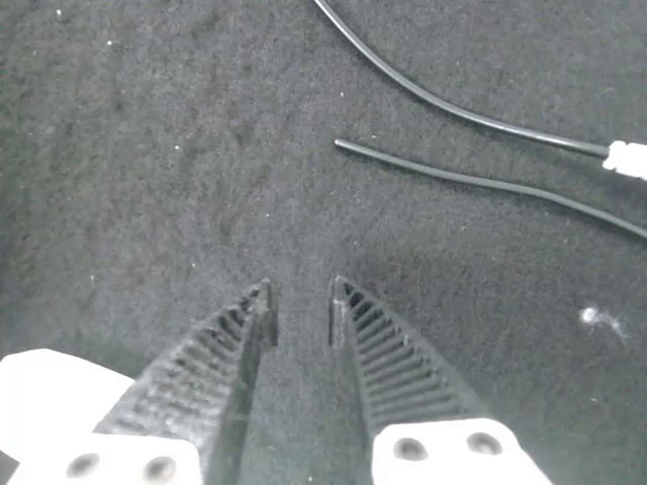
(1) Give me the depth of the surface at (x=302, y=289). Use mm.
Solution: roughly 153 millimetres
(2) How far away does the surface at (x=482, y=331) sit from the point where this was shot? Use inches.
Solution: roughly 5.7 inches
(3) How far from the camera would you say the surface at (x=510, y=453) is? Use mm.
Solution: roughly 75 millimetres
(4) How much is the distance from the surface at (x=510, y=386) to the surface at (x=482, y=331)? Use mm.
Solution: roughly 18 millimetres
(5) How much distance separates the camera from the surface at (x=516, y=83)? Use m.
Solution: roughly 0.149 metres
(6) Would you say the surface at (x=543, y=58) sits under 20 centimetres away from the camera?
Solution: yes
